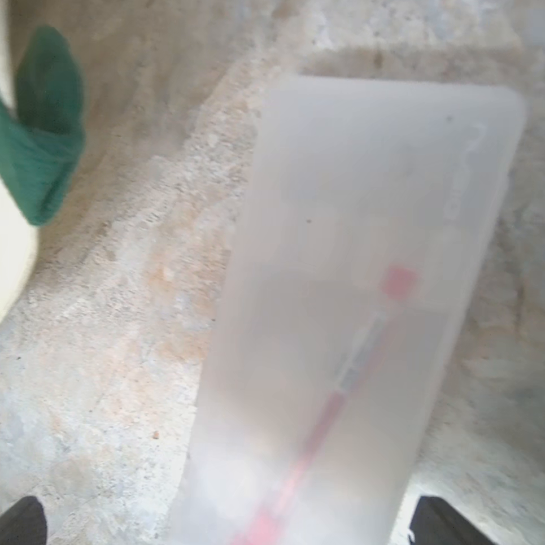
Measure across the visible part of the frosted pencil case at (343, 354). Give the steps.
Real size ≈ 8.2 cm
Edges: (214, 324), (443, 377)
Apparent size = √((443 − 214)² + (377 − 324)²) = 235 px
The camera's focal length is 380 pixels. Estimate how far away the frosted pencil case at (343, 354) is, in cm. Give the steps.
Distance from the camera = focal length × real size / apparent size = 380 × 8.2 / 235 = 13.3 cm
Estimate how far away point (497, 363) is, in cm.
11.3
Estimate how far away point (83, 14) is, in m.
0.18
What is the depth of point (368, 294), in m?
0.13
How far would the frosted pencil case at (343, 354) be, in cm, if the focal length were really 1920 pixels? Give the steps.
Distance from the camera = focal length × real size / apparent size = 1920 × 8.2 / 235 = 67.0 cm
